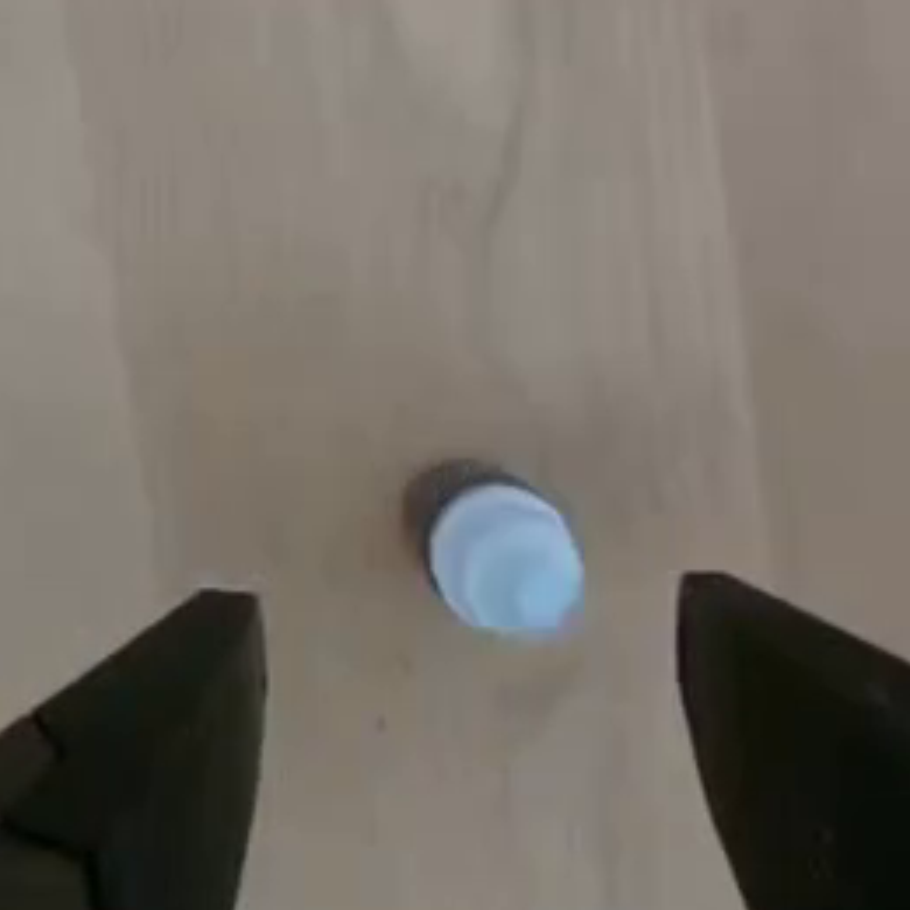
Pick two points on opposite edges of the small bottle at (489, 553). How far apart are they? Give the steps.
Actual size ≈ 1.7 cm
Edge pixels: (436, 580), (562, 517)
Apparent size = √((562 − 436)² + (580 − 517)²) = 141 px
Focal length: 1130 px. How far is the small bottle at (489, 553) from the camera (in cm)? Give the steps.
Depth = focal length × actual size / apparent size = 1130 × 1.7 / 141 = 13.6 cm
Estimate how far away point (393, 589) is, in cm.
16.7
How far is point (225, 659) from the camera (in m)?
0.08
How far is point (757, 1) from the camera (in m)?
0.16
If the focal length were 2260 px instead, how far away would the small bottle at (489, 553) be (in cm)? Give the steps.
Depth = focal length × actual size / apparent size = 2260 × 1.7 / 141 = 27.2 cm
